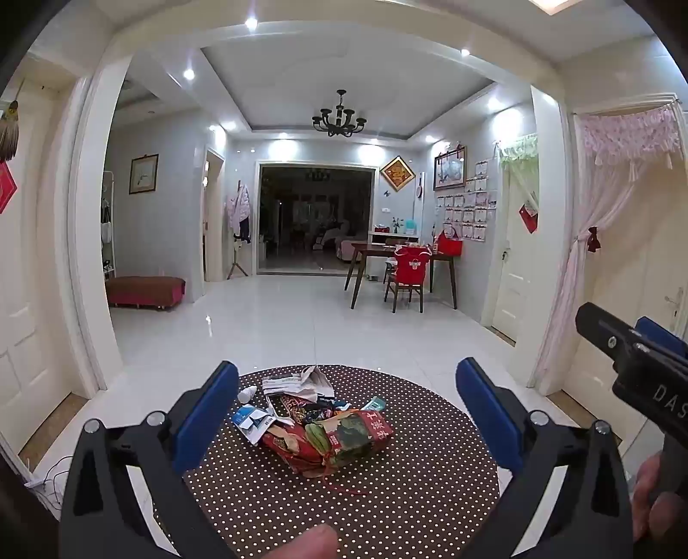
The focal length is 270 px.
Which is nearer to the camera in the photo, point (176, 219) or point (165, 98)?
point (165, 98)

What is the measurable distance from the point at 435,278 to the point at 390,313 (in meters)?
1.416

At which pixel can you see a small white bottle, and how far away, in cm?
[248,394], 49.8 cm

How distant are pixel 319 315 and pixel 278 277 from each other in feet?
6.818

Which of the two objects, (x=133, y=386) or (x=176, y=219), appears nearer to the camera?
(x=133, y=386)

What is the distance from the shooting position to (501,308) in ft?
9.125

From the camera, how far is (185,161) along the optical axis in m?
2.778

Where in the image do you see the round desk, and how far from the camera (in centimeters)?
(387, 495), 30.0 centimeters

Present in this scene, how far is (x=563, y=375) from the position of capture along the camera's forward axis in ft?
4.916

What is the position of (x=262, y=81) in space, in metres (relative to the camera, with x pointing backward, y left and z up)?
(-2.341, 1.012, 2.467)

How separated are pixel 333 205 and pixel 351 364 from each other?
4402 mm

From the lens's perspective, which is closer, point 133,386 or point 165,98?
point 133,386

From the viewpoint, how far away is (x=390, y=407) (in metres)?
0.509

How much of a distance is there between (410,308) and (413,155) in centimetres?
328.5

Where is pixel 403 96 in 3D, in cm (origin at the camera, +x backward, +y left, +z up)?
(-275.1, -73.6, 248.0)

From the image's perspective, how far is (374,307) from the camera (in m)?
3.523

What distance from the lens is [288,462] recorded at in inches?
13.15

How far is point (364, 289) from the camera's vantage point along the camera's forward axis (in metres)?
4.365

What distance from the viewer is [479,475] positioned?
315 millimetres
